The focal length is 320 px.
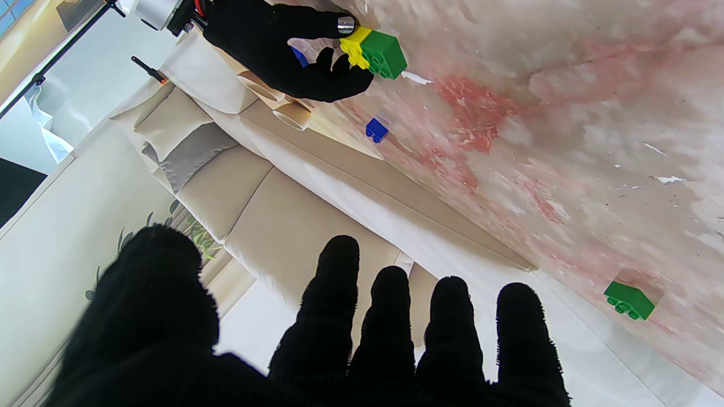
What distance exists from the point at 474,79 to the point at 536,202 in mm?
167

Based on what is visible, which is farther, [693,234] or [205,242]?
[205,242]

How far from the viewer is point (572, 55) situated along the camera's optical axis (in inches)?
6.56

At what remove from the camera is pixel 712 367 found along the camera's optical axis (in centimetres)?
35.7

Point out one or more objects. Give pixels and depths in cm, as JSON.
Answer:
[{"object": "stray green brick", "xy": [629, 300], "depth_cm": 33.3}, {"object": "yellow brick", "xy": [353, 43], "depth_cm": 28.8}]

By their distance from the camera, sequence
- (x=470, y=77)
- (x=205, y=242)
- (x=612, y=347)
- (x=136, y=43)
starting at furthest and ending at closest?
(x=136, y=43)
(x=205, y=242)
(x=612, y=347)
(x=470, y=77)

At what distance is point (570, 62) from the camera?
171mm

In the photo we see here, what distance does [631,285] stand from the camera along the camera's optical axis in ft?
1.102

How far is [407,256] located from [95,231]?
809 millimetres

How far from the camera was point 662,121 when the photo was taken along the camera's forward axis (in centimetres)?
16.0

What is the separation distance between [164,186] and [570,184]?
0.857 metres

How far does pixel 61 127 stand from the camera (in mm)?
2187

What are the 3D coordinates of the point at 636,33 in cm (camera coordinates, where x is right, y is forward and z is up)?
(12.0, 13.6, 7.4)

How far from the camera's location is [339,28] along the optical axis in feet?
0.918

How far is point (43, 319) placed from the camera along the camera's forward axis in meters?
0.760

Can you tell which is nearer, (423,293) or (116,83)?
(423,293)

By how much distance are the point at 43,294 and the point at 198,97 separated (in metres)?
0.637

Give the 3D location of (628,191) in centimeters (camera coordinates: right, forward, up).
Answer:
(18.9, 22.0, 0.8)
